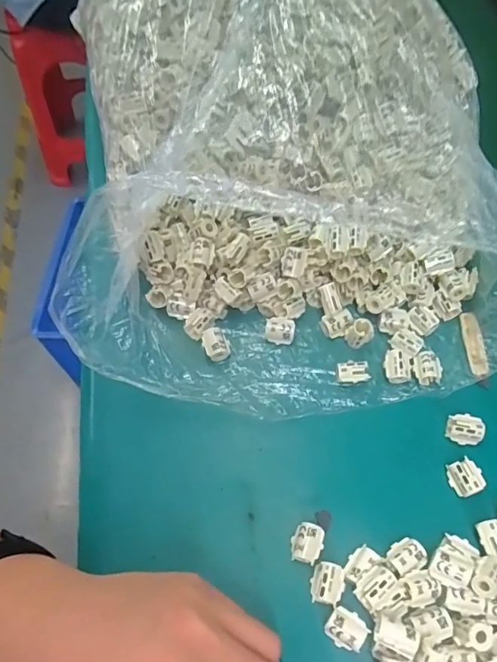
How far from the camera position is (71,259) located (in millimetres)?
306

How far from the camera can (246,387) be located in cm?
33.5

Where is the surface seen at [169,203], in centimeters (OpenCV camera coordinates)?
(-5.8, -9.1, 36.7)

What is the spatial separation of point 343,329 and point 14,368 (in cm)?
109.7

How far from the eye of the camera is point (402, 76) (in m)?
0.363

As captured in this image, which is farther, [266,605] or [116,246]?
[116,246]

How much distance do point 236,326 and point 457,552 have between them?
21.8cm

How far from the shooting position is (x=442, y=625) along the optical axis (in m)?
0.236

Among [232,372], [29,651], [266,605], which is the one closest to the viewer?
[29,651]

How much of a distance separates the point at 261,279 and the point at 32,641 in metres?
0.264

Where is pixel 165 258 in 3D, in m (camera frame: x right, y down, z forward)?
(-0.061, -0.052, 0.366)

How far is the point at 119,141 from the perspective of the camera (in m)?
0.367

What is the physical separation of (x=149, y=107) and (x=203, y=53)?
52 millimetres

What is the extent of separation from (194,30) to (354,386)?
0.875 ft

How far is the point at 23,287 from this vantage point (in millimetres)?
1293

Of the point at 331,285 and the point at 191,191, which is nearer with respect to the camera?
the point at 191,191

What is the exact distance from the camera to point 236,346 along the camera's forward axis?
1.159 ft

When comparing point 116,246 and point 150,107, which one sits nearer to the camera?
point 116,246

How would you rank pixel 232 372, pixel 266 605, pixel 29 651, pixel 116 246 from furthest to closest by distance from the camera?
pixel 232 372 > pixel 116 246 > pixel 266 605 > pixel 29 651

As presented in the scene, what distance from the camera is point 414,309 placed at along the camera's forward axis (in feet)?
1.155

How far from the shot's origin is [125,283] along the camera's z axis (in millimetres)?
322

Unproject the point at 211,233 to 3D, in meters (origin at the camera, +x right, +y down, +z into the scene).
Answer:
(-0.027, -0.070, 0.363)

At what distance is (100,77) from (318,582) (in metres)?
0.384
